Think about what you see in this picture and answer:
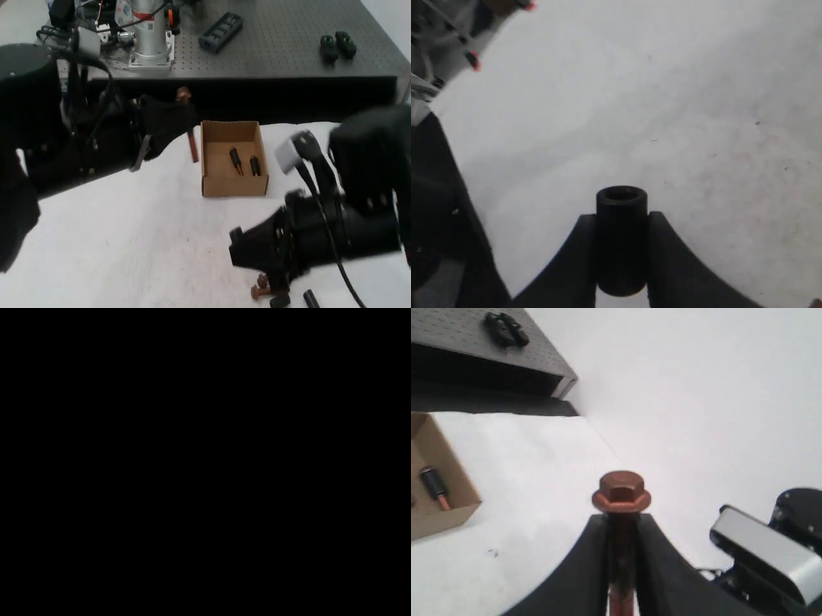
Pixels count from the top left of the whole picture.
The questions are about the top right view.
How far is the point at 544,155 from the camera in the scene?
1.293 ft

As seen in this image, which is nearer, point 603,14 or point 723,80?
point 723,80

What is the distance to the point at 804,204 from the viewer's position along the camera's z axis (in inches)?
9.45

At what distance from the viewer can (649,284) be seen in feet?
0.338

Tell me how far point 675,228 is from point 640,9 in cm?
29.9

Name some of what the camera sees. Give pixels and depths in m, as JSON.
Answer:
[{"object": "black sleeve", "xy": [622, 246], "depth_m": 0.105}]

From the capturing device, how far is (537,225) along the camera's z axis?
350mm

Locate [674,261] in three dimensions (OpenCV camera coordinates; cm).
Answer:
(1.5, 3.2, 8.3)

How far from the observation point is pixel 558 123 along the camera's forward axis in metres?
0.409

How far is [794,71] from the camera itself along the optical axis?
29.0cm

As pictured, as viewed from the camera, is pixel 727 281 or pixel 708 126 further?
pixel 708 126

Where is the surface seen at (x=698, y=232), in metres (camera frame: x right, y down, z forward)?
(0.068, 0.078, 0.267)

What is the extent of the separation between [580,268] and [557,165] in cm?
30.2

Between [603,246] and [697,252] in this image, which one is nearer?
[603,246]

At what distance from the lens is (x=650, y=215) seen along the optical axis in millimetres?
112

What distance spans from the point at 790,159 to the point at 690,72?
0.139m

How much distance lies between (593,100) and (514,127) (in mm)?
130

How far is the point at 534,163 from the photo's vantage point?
396 millimetres
